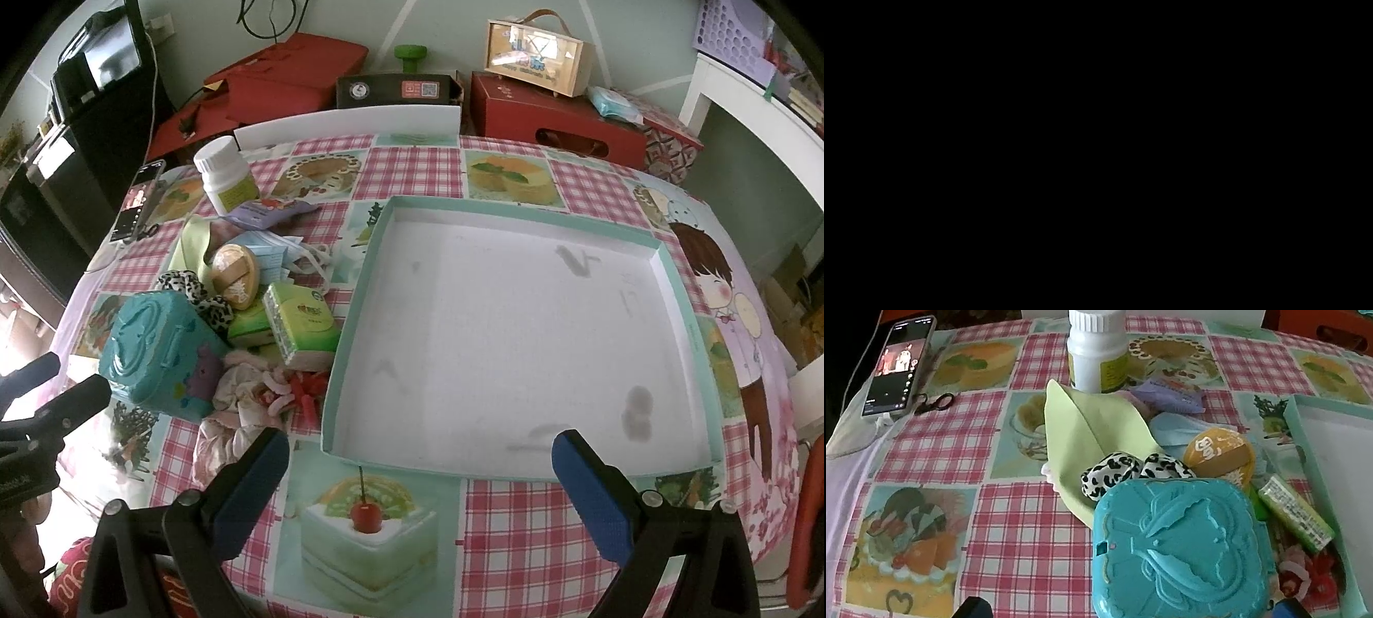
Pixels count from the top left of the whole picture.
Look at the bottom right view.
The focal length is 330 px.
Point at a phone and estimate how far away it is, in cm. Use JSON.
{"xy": [898, 368], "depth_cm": 31.1}
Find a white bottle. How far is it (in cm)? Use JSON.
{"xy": [1096, 343], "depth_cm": 25.9}
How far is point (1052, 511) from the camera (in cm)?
24.8
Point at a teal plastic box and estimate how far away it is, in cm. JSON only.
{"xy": [1177, 561], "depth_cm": 13.6}
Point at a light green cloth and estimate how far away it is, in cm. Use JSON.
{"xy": [1089, 433], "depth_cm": 23.7}
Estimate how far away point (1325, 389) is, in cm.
35.9
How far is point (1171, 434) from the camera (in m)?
0.239
